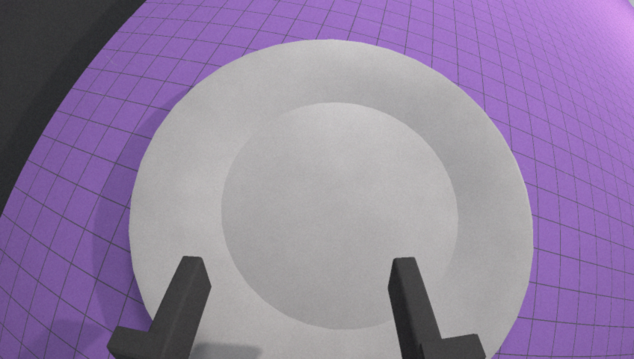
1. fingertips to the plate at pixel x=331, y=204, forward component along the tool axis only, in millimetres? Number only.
63
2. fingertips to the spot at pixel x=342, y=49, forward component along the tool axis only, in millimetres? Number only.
153
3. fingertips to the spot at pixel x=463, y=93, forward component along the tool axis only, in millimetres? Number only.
129
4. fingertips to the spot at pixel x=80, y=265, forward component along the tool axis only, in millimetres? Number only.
18
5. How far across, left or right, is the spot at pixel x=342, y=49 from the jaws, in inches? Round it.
right 1
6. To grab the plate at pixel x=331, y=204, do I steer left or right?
right
